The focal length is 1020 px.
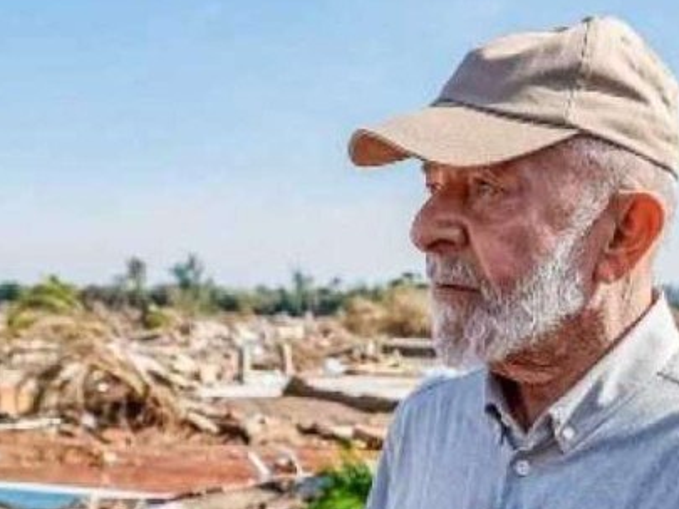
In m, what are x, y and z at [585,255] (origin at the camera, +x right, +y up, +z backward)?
(0.34, -0.01, -1.47)

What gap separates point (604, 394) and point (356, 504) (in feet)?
15.5

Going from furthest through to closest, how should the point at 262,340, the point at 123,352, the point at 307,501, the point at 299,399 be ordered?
the point at 262,340 → the point at 299,399 → the point at 123,352 → the point at 307,501

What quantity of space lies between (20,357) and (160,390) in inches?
130

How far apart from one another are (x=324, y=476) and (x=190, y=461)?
3.11m

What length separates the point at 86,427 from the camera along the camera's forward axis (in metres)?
12.1

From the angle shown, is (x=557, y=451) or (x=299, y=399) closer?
(x=557, y=451)

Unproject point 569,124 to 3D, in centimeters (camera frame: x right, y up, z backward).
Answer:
(30, 17, -142)

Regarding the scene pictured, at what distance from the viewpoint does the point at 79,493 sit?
8.15 m

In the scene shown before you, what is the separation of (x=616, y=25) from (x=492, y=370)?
0.52 meters

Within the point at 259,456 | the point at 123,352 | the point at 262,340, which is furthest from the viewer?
the point at 262,340

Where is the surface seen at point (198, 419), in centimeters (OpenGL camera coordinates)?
(-170, -200, -1209)

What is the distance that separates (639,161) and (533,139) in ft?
0.56

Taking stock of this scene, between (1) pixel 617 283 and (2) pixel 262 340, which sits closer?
(1) pixel 617 283

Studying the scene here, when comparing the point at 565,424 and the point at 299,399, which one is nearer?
the point at 565,424

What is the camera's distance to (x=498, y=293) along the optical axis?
149cm

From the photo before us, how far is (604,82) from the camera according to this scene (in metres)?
1.44

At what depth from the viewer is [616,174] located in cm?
146

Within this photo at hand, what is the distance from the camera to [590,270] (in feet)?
4.84

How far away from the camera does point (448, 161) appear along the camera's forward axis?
1.40 metres

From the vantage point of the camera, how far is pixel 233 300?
42.3m

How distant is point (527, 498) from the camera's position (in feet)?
4.76

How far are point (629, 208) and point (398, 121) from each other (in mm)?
345
